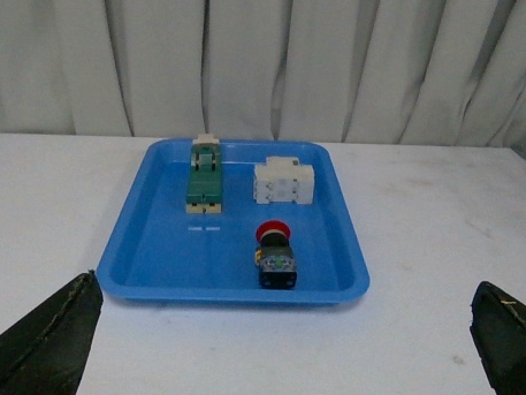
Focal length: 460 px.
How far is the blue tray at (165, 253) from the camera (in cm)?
51.1
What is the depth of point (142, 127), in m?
0.75
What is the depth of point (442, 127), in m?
0.73
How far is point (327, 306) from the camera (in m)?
0.46
